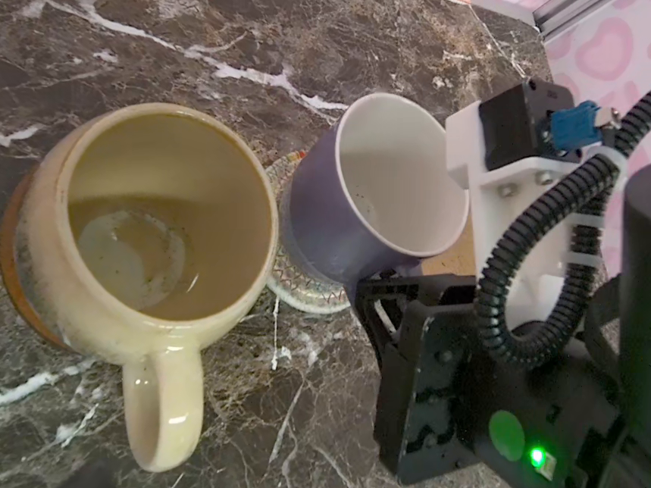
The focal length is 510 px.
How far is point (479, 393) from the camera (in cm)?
18.8
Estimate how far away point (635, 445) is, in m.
0.13
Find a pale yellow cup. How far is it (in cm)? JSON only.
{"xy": [145, 217], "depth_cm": 27.3}
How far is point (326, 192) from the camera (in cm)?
26.7
